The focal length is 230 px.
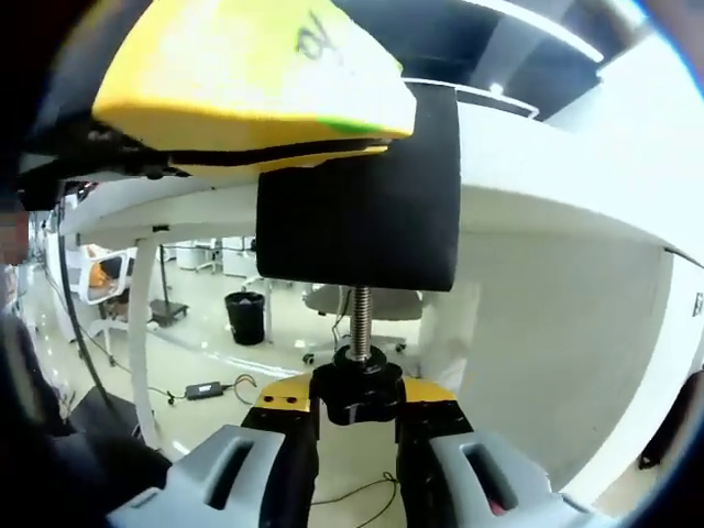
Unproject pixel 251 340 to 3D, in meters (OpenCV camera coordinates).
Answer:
(-0.691, 0.478, 1.277)

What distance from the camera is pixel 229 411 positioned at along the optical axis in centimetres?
68.9

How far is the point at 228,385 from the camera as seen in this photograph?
836 millimetres

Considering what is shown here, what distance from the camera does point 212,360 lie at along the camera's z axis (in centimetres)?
101.2

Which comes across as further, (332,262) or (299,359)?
(299,359)

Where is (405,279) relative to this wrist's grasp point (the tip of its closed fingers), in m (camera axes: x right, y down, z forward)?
(-0.001, -0.052, -0.074)

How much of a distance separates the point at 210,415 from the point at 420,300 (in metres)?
1.028

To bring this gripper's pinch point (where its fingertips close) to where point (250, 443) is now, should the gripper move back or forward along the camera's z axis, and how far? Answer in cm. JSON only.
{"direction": "back", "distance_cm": 7.9}

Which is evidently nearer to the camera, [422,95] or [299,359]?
[422,95]

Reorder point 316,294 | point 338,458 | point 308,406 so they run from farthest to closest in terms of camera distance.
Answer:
point 316,294 > point 338,458 > point 308,406

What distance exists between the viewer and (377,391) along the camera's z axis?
8.0 cm

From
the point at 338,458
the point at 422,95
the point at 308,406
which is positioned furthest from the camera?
the point at 338,458

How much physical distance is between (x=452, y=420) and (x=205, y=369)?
1.311 m

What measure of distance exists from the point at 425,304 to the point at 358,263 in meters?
1.035

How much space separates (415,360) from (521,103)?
3476 mm

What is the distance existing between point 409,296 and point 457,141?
970 mm

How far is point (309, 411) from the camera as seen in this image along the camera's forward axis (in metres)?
0.072

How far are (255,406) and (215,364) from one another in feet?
4.187

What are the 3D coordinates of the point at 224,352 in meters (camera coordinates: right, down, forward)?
(-0.805, 0.521, 1.119)

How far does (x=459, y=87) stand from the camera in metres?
2.142

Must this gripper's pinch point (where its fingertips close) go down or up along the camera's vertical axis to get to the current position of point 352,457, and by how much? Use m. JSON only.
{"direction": "down", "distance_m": 0.592}

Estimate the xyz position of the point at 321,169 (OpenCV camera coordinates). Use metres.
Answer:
(-0.010, -0.022, 0.052)

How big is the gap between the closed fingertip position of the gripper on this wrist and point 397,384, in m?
0.041

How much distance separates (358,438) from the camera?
0.667 meters

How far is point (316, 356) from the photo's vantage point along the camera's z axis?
122.2 centimetres

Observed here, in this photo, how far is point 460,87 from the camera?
84.13 inches

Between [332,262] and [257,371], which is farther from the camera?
[257,371]
